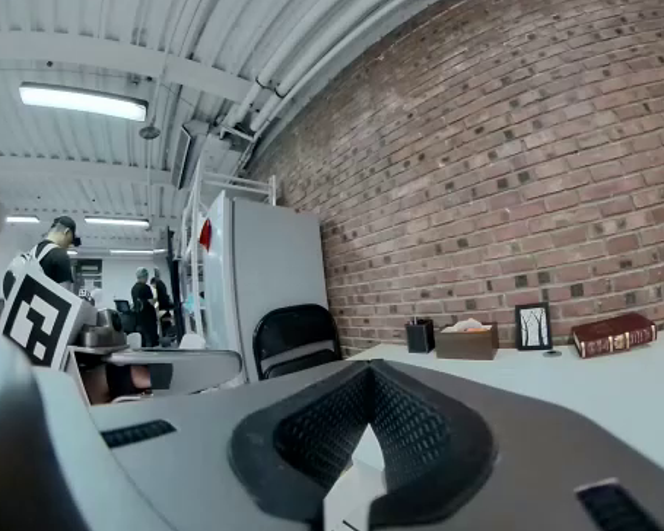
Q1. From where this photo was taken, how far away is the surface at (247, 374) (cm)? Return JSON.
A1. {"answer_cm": 91.9}

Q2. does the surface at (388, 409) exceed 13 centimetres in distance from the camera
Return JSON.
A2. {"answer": false}

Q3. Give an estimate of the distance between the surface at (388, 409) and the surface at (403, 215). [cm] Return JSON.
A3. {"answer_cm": 96.7}

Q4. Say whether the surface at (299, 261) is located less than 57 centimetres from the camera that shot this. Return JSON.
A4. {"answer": false}

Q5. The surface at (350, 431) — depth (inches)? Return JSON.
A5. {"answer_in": 3.6}

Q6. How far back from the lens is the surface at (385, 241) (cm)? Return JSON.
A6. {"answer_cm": 103.9}

